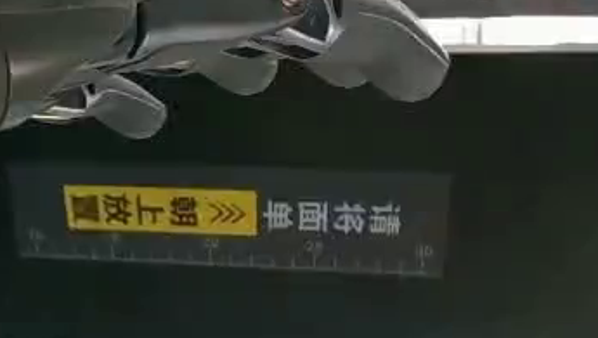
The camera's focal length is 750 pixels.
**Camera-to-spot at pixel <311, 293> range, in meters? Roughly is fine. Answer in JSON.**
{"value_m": 0.34}

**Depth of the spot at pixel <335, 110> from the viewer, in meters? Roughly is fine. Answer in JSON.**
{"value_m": 0.33}

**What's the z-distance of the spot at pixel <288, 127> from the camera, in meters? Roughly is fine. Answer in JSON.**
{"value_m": 0.33}

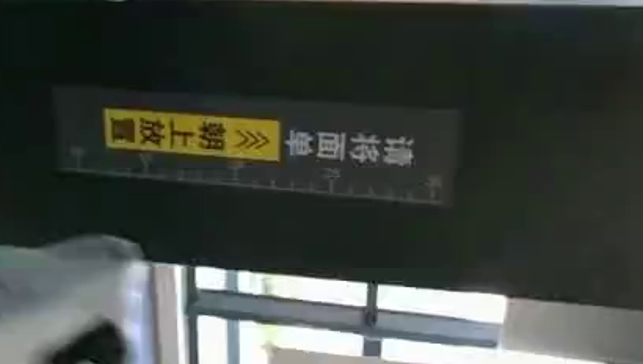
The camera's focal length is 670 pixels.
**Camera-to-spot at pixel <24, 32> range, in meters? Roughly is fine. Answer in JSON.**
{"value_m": 0.33}

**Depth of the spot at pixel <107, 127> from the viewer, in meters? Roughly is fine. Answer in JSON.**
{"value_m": 0.34}

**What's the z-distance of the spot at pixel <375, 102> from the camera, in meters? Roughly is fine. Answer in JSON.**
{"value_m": 0.32}

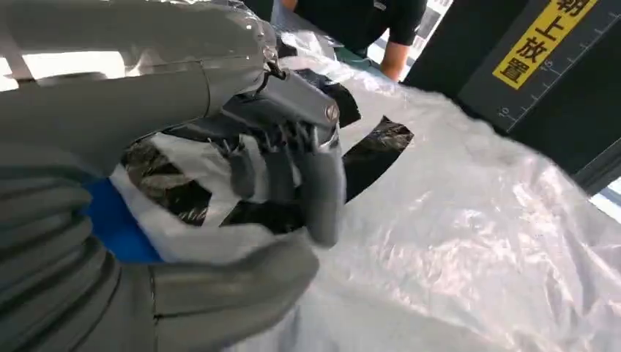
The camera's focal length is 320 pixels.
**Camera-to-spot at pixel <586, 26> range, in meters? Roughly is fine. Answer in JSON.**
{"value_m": 0.19}

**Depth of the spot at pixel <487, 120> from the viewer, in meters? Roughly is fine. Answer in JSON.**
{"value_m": 0.24}

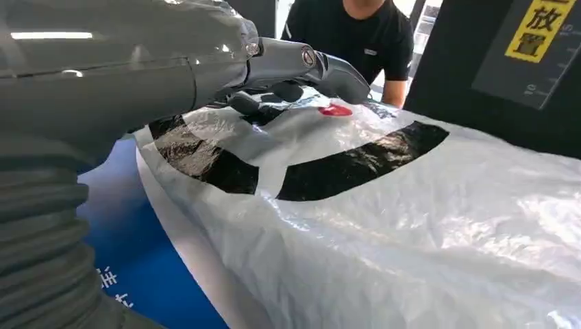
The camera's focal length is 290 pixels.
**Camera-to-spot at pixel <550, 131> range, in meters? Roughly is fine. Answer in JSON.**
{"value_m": 0.20}

